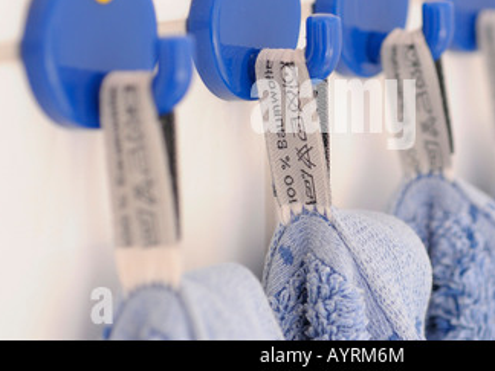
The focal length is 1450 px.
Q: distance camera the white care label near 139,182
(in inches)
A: Close to 14.4 inches.
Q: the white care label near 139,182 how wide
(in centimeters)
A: About 1.6 centimeters.
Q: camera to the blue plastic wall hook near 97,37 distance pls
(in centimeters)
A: Approximately 37.6 centimeters.
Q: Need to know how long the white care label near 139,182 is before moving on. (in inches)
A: About 2.1 inches, I think.
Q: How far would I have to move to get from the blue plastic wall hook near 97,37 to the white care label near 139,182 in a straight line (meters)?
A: Looks like 0.041 meters.
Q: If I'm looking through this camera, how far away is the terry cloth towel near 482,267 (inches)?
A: Roughly 19.0 inches.
